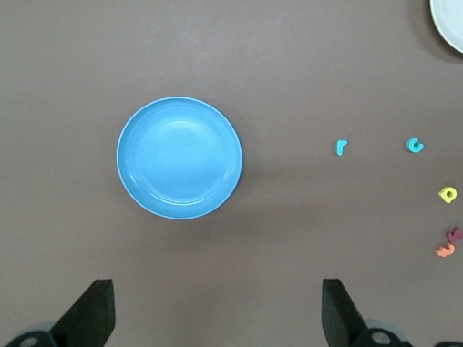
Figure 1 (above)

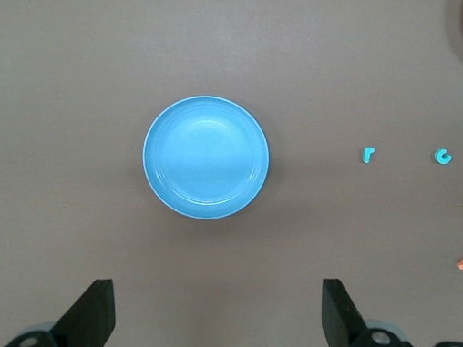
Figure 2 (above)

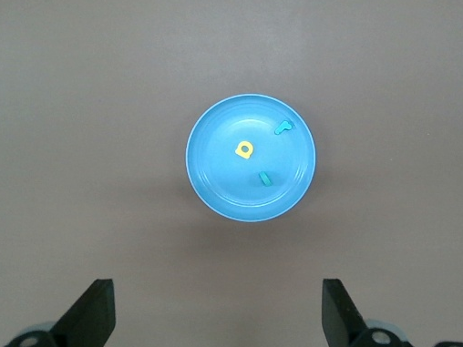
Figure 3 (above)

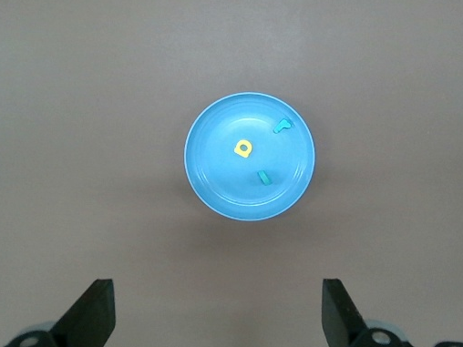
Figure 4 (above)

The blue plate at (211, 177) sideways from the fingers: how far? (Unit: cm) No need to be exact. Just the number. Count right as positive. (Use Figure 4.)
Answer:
-4
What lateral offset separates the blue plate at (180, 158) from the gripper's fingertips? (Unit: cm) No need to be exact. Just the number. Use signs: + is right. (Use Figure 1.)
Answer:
-9
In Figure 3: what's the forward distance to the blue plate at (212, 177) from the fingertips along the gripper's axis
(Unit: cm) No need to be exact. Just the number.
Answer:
39
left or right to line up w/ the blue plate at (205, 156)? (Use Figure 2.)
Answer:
left
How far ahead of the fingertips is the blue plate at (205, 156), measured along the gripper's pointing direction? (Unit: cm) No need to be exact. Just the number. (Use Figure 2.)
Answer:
41
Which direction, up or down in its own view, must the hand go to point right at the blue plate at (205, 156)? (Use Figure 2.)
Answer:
up
